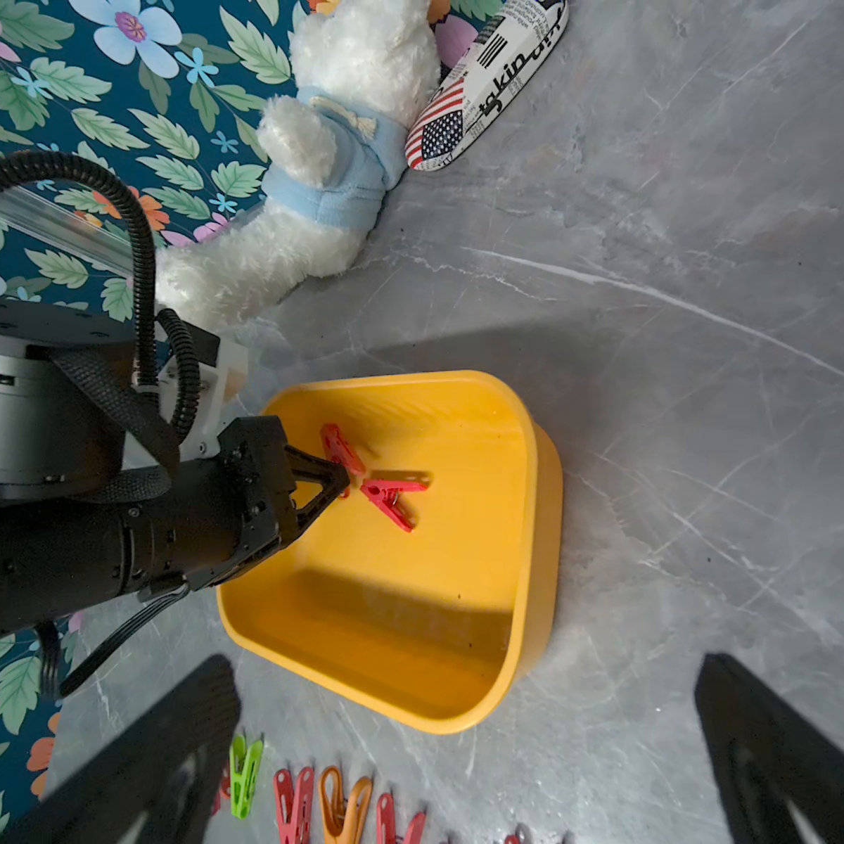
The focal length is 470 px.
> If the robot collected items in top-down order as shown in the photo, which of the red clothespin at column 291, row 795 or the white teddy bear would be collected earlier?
the white teddy bear
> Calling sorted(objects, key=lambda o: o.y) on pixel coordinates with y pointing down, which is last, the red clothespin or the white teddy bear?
the red clothespin
